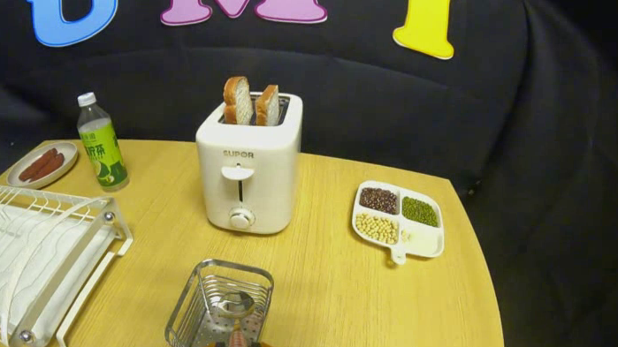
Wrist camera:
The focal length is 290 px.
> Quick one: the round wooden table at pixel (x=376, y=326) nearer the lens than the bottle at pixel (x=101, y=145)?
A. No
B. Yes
B
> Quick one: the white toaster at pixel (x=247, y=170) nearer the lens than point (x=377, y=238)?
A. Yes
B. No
A
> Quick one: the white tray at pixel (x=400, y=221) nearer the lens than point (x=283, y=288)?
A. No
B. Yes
A
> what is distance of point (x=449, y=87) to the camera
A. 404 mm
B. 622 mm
B
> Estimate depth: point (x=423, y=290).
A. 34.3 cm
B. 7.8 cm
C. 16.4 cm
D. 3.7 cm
A
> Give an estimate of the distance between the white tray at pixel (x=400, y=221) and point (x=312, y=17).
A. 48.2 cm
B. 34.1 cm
A
